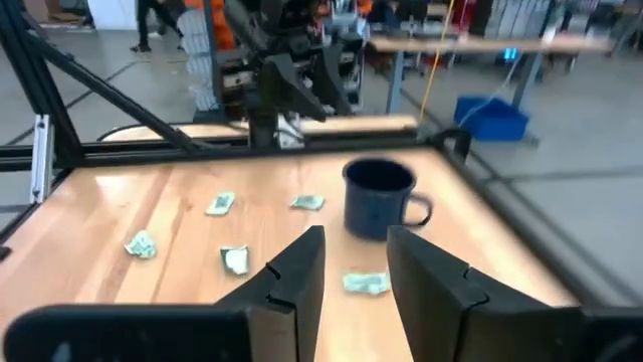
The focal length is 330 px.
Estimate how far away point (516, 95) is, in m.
2.705
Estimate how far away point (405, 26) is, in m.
2.286
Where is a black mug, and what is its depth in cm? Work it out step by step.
Location: (380, 181)
Opposite edges: (345, 200), (427, 197)
Apparent size = sqrt((427 - 345)^2 + (200 - 197)^2) = 82 px
Actual size ≈ 11.9 cm
Depth = focal length * actual size / apparent size = 330 * 11.9 / 82 = 47.9 cm
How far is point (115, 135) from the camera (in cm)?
69.1
